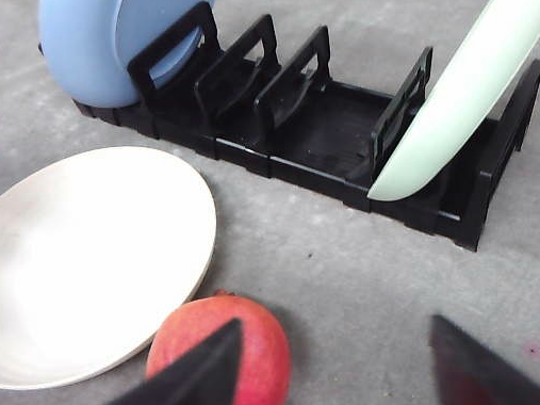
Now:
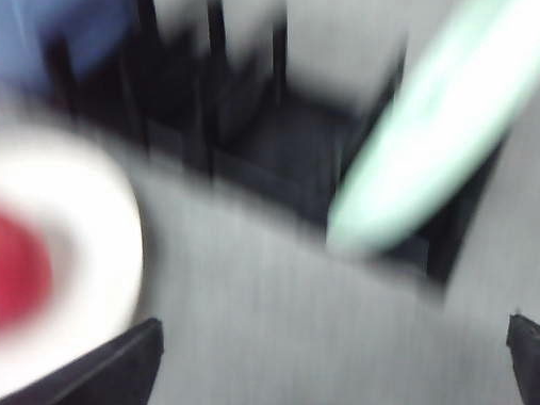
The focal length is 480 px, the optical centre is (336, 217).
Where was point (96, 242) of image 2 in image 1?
[176, 228]
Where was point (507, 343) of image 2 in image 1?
on the gripper
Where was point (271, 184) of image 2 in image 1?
[318, 176]
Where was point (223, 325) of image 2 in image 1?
[281, 290]
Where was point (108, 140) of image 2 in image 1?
[183, 146]
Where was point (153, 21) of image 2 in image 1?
[218, 48]
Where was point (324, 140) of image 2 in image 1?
[364, 138]
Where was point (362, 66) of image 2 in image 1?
[397, 75]
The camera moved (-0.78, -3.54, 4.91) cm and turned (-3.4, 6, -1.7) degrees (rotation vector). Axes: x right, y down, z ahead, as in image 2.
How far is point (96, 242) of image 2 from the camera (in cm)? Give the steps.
Same point in image 1: (176, 228)
Lens distortion: small
Without the rotation = (176, 228) rotated by (3.4, -6, 1.7) degrees = (118, 194)
Shift in y = 194 - 242 = -48 px
Pixels from centre = 194 - 217 = -23 px
Depth = (focal length × move down - pixels from centre × move ahead) / shift = (480 × (-3.54) - (-23) × 4.91) / (-48) = (-1699.2 - (-112.93)) / (-48) = -1586.27 / (-48) = 33.0 cm
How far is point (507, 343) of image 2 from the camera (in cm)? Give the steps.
Same point in image 1: it moves with the camera, so can't triangulate
Depth by eye ≈ 10.9 cm
